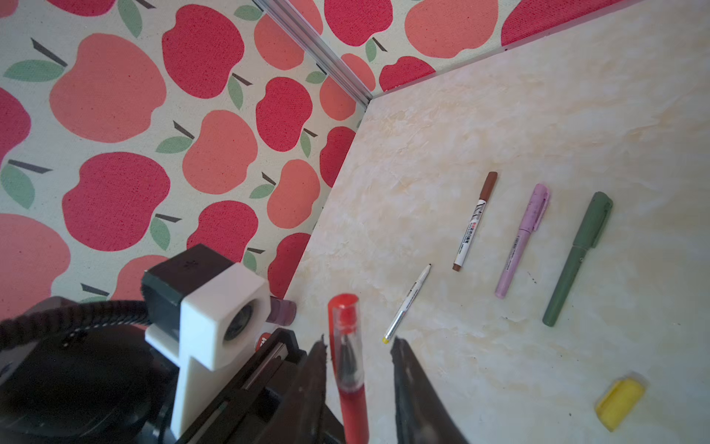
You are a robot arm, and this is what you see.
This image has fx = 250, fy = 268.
Please give distance of the red cap at pixel (344, 310) from the surface at (627, 160).

13.7 in.

Please give distance of the green pen at pixel (576, 261) from the lilac pen at pixel (520, 242).

2.1 in.

Please give distance of the surface at (222, 137) from the surface at (397, 59).

18.1 in.

Please give distance of the surface at (151, 369) from the surface at (614, 363).

14.1 in.

Please give distance of the surface at (602, 157) from the surface at (110, 167).

30.3 in.

What is the depth value of the lilac pen at pixel (520, 242)?

11.5 in.

Please tell me the depth of the green pen at pixel (576, 261) as seen from the camera.

9.8 in.

Is the red cap at pixel (344, 310) or the surface at (614, 363) the nearer one?

The red cap at pixel (344, 310).

